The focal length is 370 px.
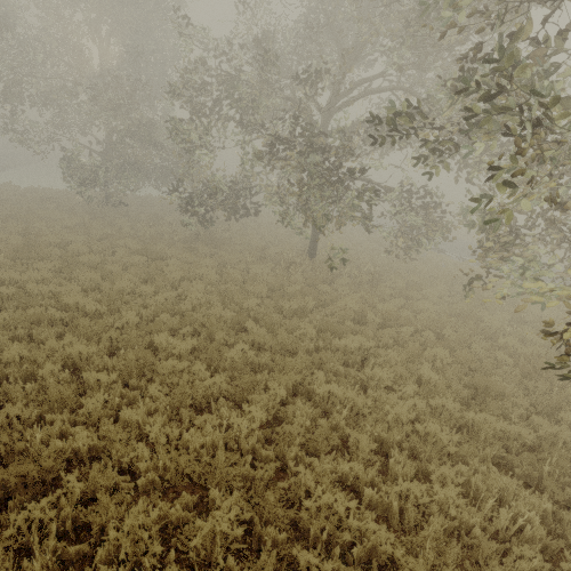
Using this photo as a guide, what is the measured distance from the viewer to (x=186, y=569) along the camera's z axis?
3.84m

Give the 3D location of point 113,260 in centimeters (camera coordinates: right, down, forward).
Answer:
(-653, -89, 1352)

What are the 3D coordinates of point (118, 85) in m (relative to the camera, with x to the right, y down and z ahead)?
(-8.77, -10.37, 19.31)

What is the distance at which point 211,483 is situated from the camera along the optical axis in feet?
15.8

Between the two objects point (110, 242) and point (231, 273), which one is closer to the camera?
point (231, 273)

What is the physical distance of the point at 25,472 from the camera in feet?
13.3

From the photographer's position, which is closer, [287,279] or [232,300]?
[232,300]

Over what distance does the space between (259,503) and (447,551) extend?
88.0 inches

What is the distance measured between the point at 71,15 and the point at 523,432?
28.2 meters

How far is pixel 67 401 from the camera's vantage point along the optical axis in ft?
18.8

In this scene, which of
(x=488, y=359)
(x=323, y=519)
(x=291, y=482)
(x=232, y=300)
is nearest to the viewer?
(x=323, y=519)

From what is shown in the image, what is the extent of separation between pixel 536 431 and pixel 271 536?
5.88 metres

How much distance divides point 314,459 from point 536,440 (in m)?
4.15

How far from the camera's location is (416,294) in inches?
546

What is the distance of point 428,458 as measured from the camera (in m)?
6.13

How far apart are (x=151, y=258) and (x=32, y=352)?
824 cm

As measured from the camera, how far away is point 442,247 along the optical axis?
86.4 ft

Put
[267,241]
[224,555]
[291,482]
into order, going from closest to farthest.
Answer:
[224,555] → [291,482] → [267,241]

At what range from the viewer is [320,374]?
7.48 metres

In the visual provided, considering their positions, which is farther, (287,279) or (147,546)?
(287,279)

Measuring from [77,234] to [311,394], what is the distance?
13969 mm

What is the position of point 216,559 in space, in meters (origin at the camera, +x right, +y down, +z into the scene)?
(-0.80, 3.17, 3.96)

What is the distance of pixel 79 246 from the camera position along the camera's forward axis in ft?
44.3
